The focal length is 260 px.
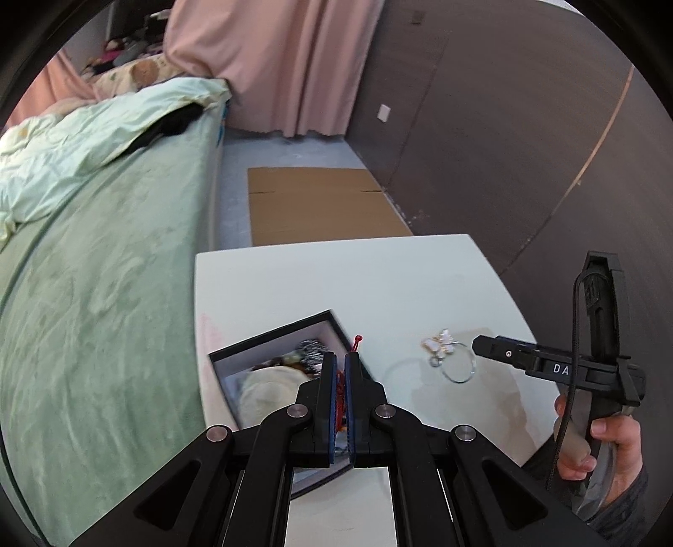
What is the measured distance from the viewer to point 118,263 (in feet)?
0.800

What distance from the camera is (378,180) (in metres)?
1.312

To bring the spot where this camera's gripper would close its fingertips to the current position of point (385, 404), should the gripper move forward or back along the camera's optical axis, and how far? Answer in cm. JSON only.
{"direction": "back", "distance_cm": 5.0}

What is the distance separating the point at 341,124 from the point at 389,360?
165.9 cm

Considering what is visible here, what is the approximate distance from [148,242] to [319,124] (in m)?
1.515

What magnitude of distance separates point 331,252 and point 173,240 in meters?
0.214

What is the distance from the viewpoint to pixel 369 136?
1298 mm

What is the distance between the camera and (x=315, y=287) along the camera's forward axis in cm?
29.0

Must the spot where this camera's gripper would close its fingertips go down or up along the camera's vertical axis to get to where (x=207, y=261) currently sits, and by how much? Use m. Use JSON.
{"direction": "up", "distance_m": 0.072}

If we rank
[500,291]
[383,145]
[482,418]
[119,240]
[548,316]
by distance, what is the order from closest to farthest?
[482,418], [119,240], [500,291], [548,316], [383,145]

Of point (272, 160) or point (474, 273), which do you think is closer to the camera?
point (474, 273)

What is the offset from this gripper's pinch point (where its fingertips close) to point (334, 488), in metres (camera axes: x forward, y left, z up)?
(0.042, 0.003, -0.130)

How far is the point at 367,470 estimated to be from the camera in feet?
0.616

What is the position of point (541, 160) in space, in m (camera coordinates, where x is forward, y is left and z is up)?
(0.480, -0.564, 0.365)

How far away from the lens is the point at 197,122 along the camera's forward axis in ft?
1.700

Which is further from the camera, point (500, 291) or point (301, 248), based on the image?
point (500, 291)

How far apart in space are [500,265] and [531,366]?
0.691m

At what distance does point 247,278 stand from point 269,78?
4.618ft

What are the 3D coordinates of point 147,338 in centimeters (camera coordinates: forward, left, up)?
(20.9, 19.4, -4.7)

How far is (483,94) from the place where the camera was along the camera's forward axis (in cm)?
57.7

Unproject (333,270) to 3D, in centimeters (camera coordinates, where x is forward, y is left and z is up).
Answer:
(30.9, 0.6, 2.6)

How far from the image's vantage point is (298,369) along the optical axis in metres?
0.203

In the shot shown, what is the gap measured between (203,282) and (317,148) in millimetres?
1482

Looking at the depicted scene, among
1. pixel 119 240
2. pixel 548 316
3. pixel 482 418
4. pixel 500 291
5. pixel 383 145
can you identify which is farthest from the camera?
pixel 383 145

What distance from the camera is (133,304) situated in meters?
0.223

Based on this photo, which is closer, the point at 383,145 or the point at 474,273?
the point at 474,273

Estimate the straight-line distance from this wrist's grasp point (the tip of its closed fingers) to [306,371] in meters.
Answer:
0.083
